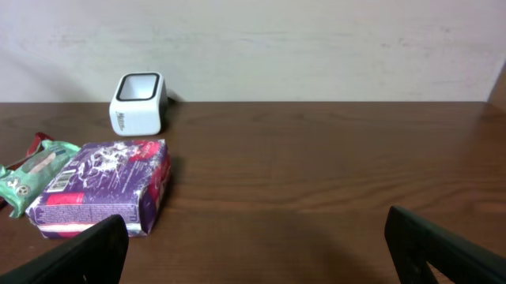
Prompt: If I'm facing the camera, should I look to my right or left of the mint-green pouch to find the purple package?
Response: left

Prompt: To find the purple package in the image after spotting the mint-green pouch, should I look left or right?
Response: right

